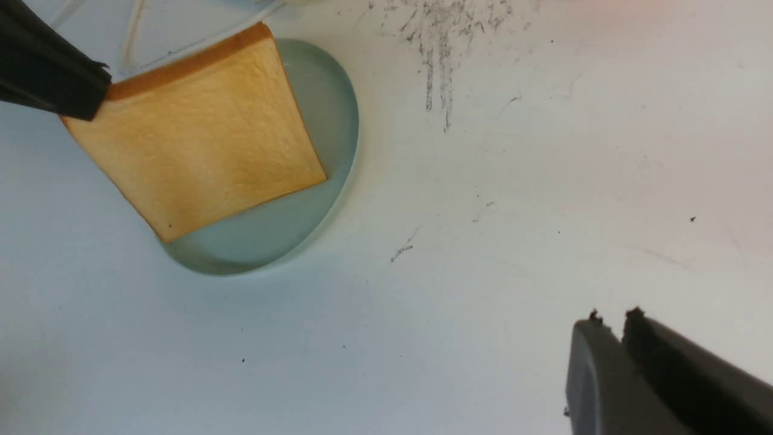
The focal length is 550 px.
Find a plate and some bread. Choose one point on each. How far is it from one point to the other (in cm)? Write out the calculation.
Plate: at (237, 245), depth ≈ 38.9 cm
Bread: at (194, 138), depth ≈ 32.0 cm
Gap across the image ≈ 6.5 cm
Depth gap = 38.9 - 32.0 = 6.9 cm
Distance = √(gap across the image² + depth gap²) = √(6.5² + 6.9²) = 9.5 cm
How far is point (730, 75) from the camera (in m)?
0.297
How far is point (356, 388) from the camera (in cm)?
32.8
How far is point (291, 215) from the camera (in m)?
0.378
